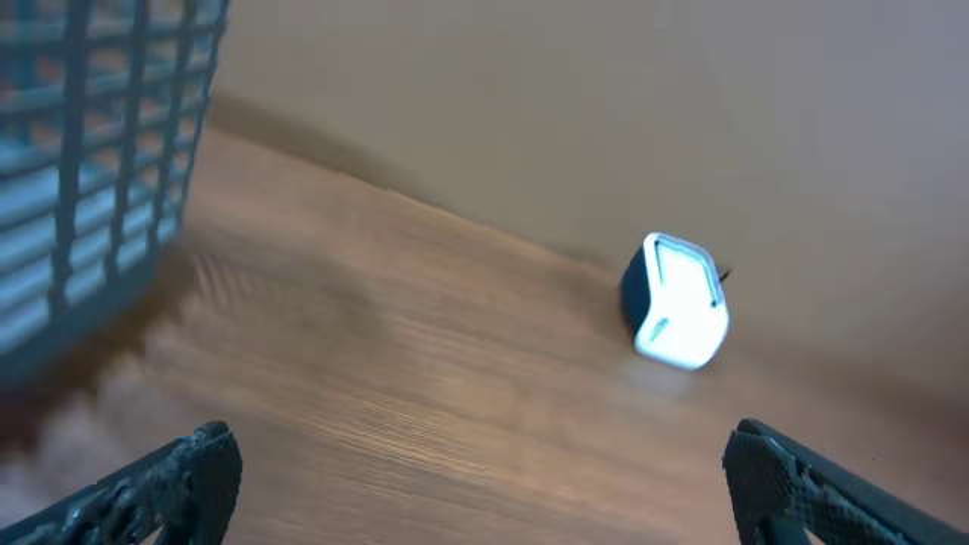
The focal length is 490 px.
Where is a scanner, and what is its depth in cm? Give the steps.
Pixel: (677, 300)
Opposite edges: (621, 284), (729, 320)
Size in the image = sqrt((729 - 621)^2 + (320 - 284)^2) = 114 px
Real size ≈ 11.5 cm
Depth = focal length * real size / size in the image = 490 * 11.5 / 114 = 49.4 cm
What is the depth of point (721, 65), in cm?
52.6
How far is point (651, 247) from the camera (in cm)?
53.3
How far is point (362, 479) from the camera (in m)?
0.273
